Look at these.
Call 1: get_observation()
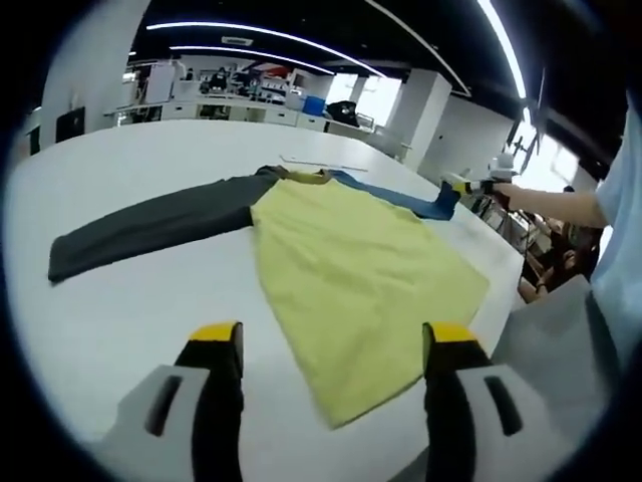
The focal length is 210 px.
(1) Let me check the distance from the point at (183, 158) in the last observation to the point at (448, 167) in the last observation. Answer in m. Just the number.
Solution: 5.23
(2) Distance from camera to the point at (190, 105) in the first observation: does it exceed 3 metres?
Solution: No
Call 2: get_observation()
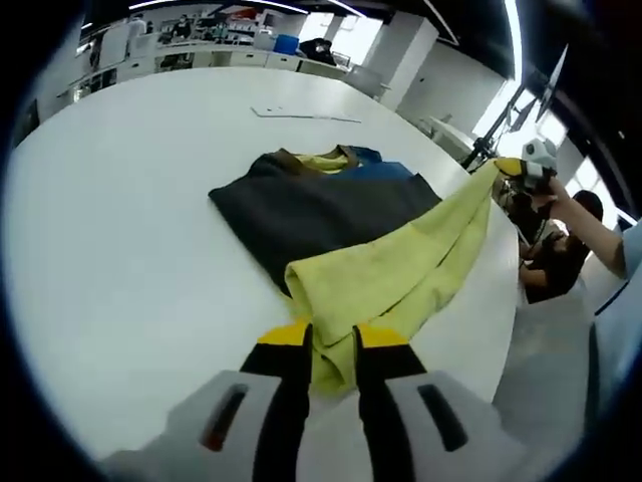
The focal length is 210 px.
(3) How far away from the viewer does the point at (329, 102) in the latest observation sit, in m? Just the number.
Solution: 0.53
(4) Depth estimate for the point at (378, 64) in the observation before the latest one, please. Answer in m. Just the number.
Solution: 4.02
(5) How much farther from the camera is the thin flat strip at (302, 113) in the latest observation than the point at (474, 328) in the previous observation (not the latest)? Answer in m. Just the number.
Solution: 0.18
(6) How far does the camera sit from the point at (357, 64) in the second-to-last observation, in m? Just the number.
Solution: 4.69
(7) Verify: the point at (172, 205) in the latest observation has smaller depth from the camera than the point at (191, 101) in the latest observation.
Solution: Yes
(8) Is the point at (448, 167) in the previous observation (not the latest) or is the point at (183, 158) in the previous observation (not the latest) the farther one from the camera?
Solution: point at (448, 167) in the previous observation (not the latest)
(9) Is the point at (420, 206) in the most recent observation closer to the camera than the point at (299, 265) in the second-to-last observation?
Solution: No
